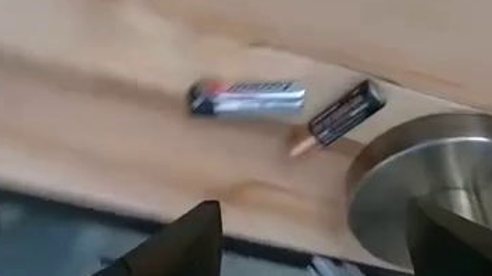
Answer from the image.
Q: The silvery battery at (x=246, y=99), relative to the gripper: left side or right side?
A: left
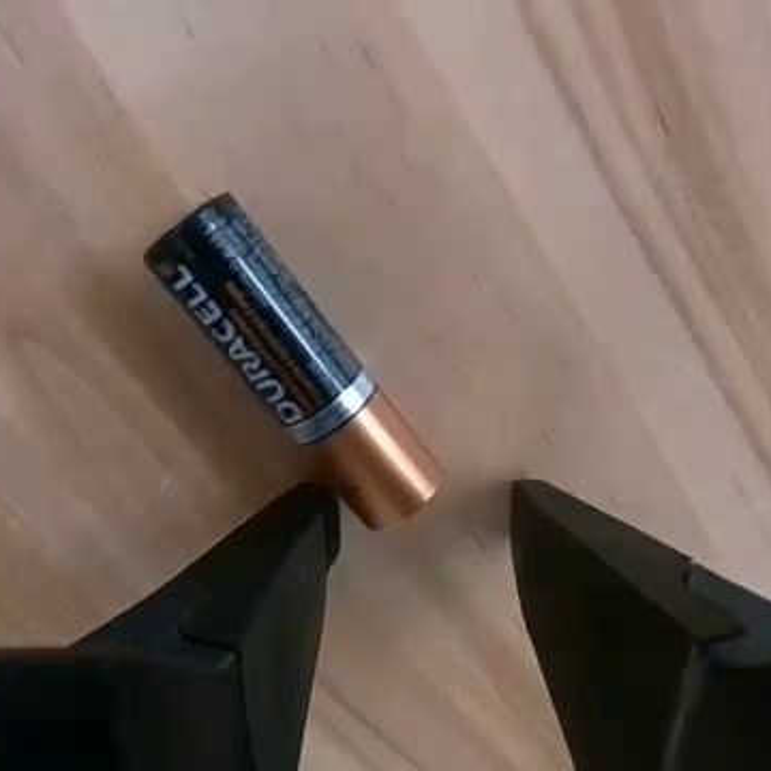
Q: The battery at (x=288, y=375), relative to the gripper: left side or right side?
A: left
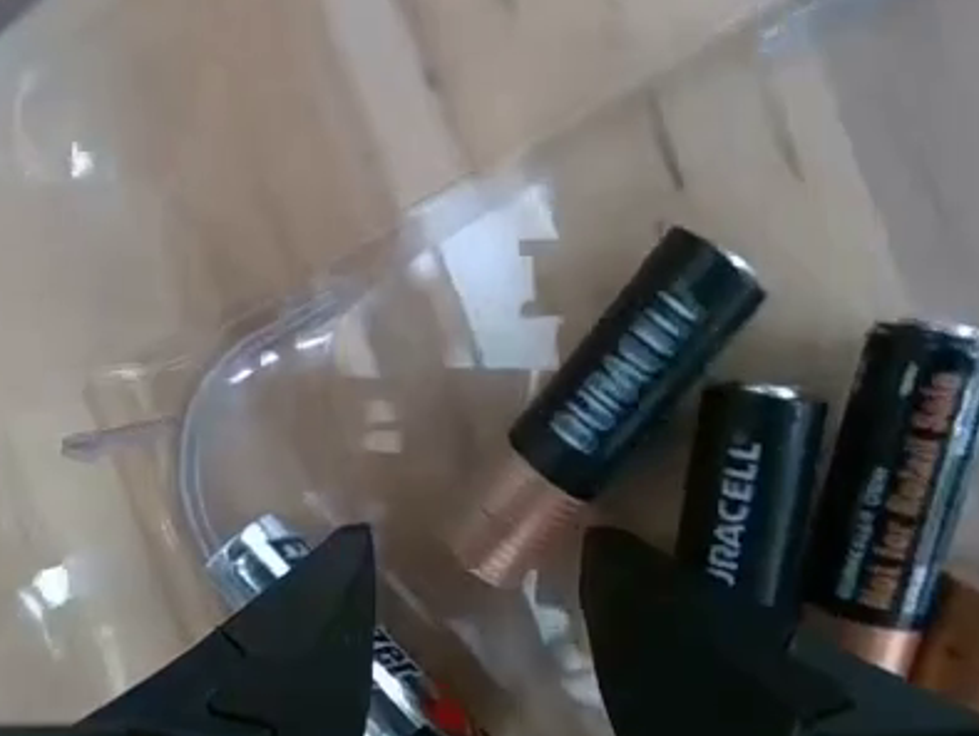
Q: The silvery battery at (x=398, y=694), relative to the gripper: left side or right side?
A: left
